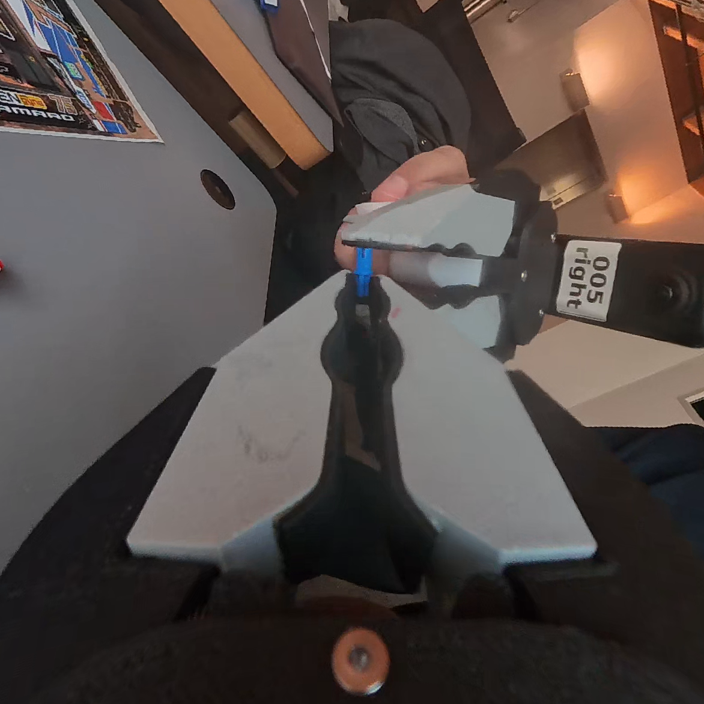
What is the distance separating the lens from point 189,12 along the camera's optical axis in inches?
13.67

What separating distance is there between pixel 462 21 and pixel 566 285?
3.325ft

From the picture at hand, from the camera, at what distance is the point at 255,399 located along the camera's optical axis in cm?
8.9

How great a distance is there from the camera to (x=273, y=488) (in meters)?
0.074

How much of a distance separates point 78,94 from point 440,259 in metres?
0.236

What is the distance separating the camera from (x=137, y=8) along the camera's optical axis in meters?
0.370

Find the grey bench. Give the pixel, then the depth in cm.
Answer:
[38,372], 19.0 cm

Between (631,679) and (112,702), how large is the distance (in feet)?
0.169

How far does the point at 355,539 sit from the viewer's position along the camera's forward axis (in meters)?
0.350

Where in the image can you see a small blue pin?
[363,269]

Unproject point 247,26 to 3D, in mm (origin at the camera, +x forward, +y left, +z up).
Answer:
(392, 86, 275)

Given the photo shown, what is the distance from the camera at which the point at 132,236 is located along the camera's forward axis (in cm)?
26.7

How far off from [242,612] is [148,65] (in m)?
0.425

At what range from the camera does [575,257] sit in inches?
9.75

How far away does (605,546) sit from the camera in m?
0.065

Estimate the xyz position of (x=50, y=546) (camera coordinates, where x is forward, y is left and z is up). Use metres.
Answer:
(0.068, 0.040, -0.025)
